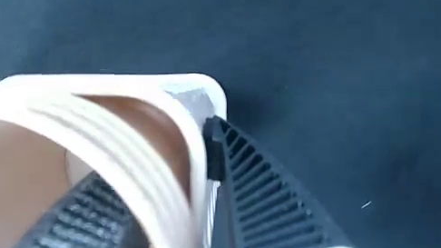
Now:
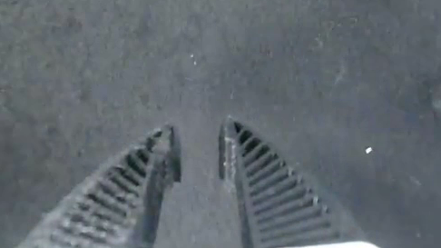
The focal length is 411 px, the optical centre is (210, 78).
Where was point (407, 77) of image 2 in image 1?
[389, 139]
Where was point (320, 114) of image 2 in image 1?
[330, 170]
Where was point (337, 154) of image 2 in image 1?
[345, 197]
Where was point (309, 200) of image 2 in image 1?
on the gripper
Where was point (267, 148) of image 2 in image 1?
on the gripper
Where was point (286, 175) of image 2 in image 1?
on the gripper
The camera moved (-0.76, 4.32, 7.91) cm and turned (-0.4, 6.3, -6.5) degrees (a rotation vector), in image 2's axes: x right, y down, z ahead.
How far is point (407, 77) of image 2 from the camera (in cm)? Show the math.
Match in image 1: (389, 139)
Lens distortion: small
With the camera's turn undone = (389, 139) rotated by (0.4, -6.3, 6.5) degrees = (330, 150)
Shift in x = 330 - 407 = -77 px
Pixels from centre = 330 - 210 = 120 px
Depth = (focal length * move right - pixels from centre * move ahead) / shift = (411 * (-0.76) - 120 * 7.91) / (-77) = (-312.36 - 949.2) / (-77) = -1261.56 / (-77) = 16.4 cm
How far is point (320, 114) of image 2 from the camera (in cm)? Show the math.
Match in image 1: (330, 170)
Lens distortion: small
With the camera's turn undone = (330, 170) rotated by (0.4, -6.3, 6.5) degrees = (272, 175)
Shift in y = 175 - 114 = 61 px
Pixels from centre = 175 - 78 = 97 px
Depth = (focal length * move down - pixels from centre * move ahead) / shift = (411 * 4.32 - 97 * 7.91) / 61 = (1775.52 - 767.27) / 61 = 1008.25 / 61 = 16.5 cm
